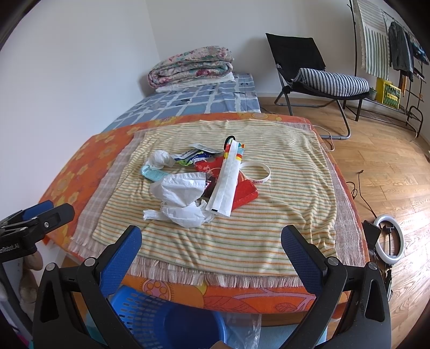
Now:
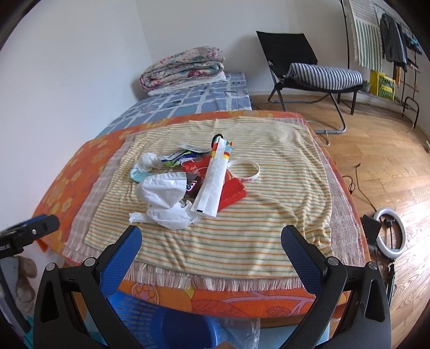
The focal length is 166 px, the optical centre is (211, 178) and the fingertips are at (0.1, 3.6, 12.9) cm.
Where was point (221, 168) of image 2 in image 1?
[234, 170]
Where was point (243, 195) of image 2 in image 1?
[255, 196]
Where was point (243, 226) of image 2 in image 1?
[255, 226]
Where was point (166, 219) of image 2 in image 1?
[181, 217]
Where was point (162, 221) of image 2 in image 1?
[177, 219]
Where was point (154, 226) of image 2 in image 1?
[167, 224]
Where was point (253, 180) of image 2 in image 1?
[263, 183]
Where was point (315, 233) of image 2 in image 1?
[321, 235]
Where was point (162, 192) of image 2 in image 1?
[181, 191]
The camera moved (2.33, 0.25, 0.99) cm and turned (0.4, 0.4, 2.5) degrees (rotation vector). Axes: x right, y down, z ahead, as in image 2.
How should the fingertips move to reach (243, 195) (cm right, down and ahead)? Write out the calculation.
Same point in image 1: (255, 196)
Lens distortion: small
With the camera's turn undone = (255, 196) rotated by (-0.4, -0.4, -2.5) degrees = (255, 195)
Shift in x = 255 - 243 = 12 px
Pixels from centre = 255 - 211 = 44 px
Depth = (focal length · move right - pixels from centre · move ahead) / shift = (166 · 2.33 - 44 · 0.99) / 12 = (386.78 - 43.56) / 12 = 343.22 / 12 = 28.6 cm
Right of the camera ≈ 5.7 cm
Down from the camera ≈ 3.0 cm
Offset = (right, down, depth) - fingertips = (5.7, 3.0, 28.6) - (0.1, 3.6, 12.9) = (5.6, -0.6, 15.7) cm
Between the fingers? no
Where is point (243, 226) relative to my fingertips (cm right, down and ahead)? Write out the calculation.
Same point in image 1: (255, 226)
Lens distortion: small
With the camera's turn undone = (255, 226) rotated by (-0.4, -0.4, -2.5) degrees = (256, 225)
Shift in x = 256 - 243 = 13 px
Pixels from centre = 256 - 211 = 45 px
Depth = (focal length · move right - pixels from centre · move ahead) / shift = (166 · 2.33 - 45 · 0.99) / 13 = (386.78 - 44.55) / 13 = 342.23 / 13 = 26.3 cm
Right of the camera ≈ 5.4 cm
Down from the camera ≈ 8.0 cm
Offset = (right, down, depth) - fingertips = (5.4, 8.0, 26.3) - (0.1, 3.6, 12.9) = (5.3, 4.4, 13.4) cm
Between the fingers? no
